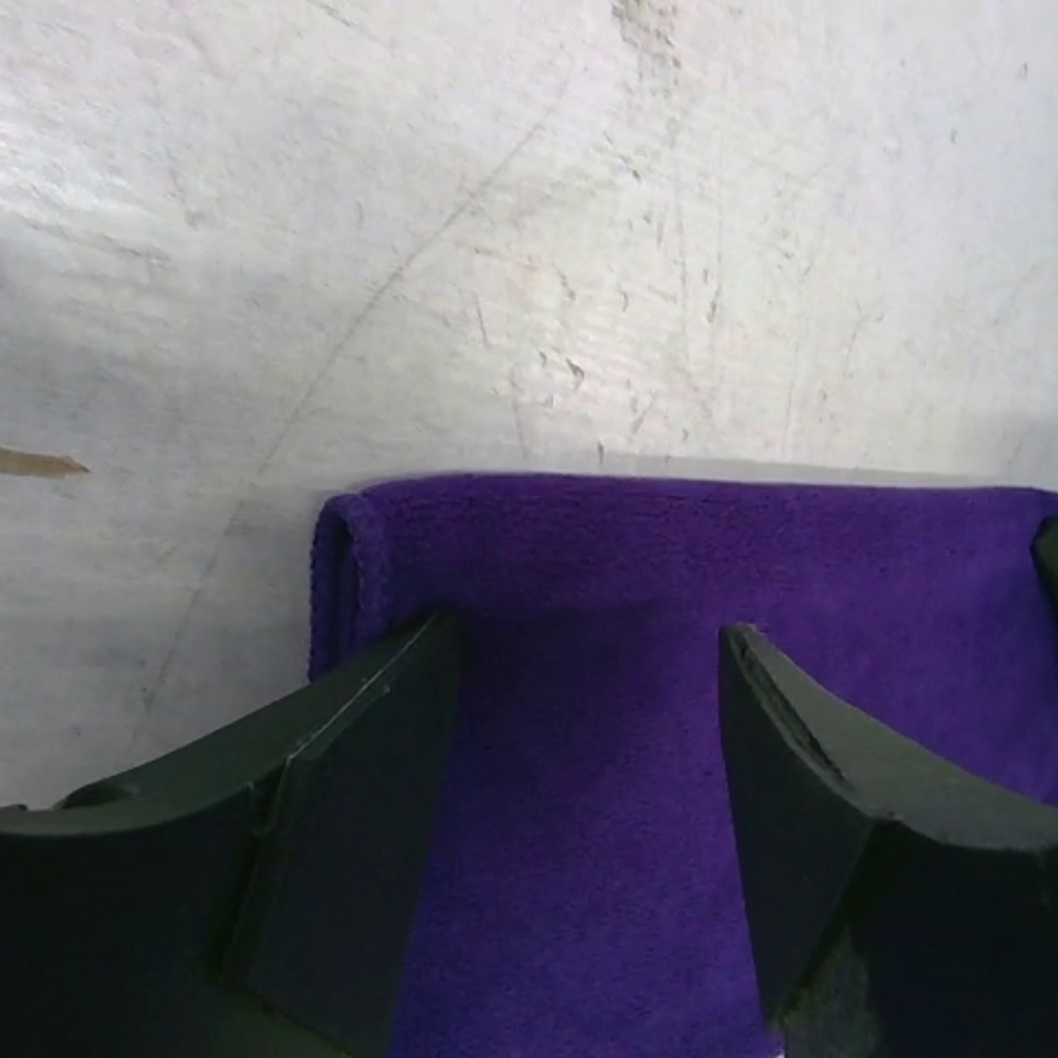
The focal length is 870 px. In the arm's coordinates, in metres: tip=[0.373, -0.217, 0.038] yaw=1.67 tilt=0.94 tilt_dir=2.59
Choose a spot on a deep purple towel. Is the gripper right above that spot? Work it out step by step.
Deep purple towel: at (578, 931)
Spot straight below the gripper: (527, 617)
Error right in the picture ~ 0.012 m
Error up in the picture ~ -0.071 m
Picture right, in the arm's axes = (cos(yaw), sin(yaw)) = (cos(1.67), sin(1.67)) = (-0.099, 0.995)
Picture up, in the arm's axes = (-sin(yaw), cos(yaw)) = (-0.995, -0.099)
Move = error right * picture right + error up * picture up = 0.012 * (-0.099, 0.995) + (-0.071) * (-0.995, -0.099) = (0.069, 0.019) m
New position = tip + move = (0.373, -0.217) + (0.069, 0.019) = (0.442, -0.198) m
Distance to move = sqrt(0.069**2 + 0.019**2) = 0.072 m
Lined up (within 0.02 m)? 0.072 >= 0.02, so no
